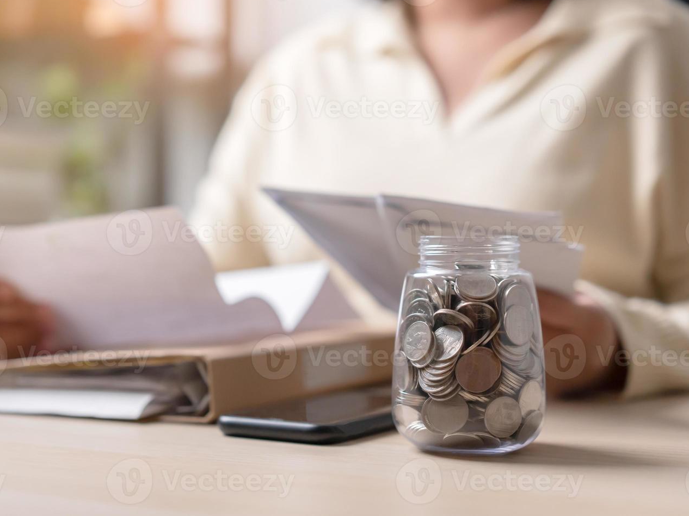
shallower of the brown binder and the jar filled with coins: The jar filled with coins.
the jar filled with coins len: 0.116 m.
width of the jar filled with coins in scene: 0.080 m.
the black smartphone near (318,418) camera distance: 0.713 m.
the paper document near (131,282) z distance from camera: 0.843 m.
